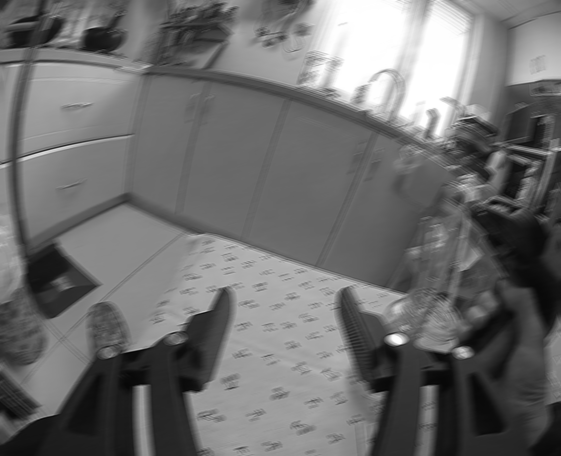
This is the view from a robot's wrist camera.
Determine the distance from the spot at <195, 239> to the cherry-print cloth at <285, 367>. 10.3in
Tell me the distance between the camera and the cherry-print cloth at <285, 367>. 8.5in
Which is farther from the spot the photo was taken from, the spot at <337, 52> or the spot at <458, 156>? The spot at <337, 52>
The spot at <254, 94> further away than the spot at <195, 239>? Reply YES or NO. YES
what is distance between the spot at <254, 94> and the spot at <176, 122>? 15.4in
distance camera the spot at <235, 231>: 44.5in
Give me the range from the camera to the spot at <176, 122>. 38.1in
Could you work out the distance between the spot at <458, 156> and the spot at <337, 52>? 40.6in
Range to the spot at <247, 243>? 45.0in
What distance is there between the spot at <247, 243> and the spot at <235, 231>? 3.1in
